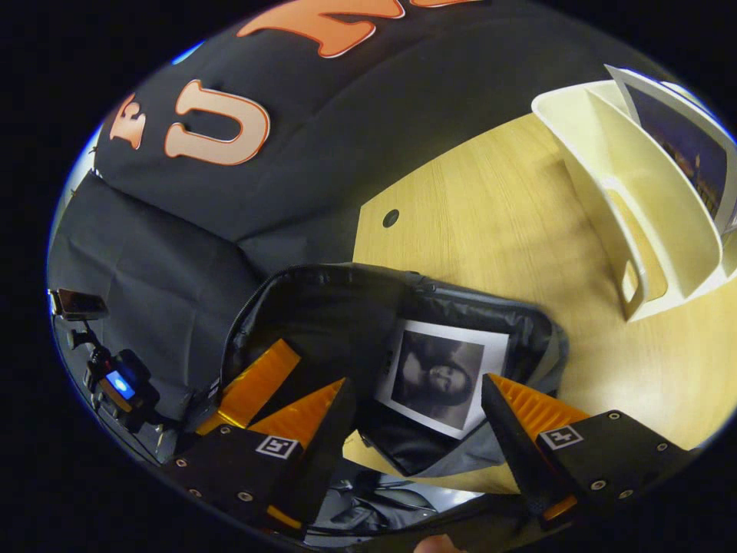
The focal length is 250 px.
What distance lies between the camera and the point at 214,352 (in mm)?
680

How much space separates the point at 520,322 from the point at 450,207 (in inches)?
12.25

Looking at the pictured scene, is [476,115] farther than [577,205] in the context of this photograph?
Yes

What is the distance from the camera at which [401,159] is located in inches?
22.25

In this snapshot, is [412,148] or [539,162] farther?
[412,148]

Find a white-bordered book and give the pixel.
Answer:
[444, 376]

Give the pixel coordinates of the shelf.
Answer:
(628, 192)

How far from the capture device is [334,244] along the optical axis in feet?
3.137

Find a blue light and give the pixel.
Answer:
[117,384]

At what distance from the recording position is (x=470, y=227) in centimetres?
40.1

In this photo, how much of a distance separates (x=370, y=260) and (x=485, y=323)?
39.5cm

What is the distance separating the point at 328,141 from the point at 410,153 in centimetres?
20.4

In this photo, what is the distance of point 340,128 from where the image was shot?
18.18 inches

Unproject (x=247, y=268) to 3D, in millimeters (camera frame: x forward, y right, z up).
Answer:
(871, -470, 37)

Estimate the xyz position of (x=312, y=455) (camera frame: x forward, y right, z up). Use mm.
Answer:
(69, -25, -76)

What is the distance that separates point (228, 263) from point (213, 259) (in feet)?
0.214

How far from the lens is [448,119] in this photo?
0.422 m

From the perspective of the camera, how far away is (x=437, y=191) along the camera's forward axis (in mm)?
511

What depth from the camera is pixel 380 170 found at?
23.87 inches

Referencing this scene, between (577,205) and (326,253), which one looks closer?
(577,205)
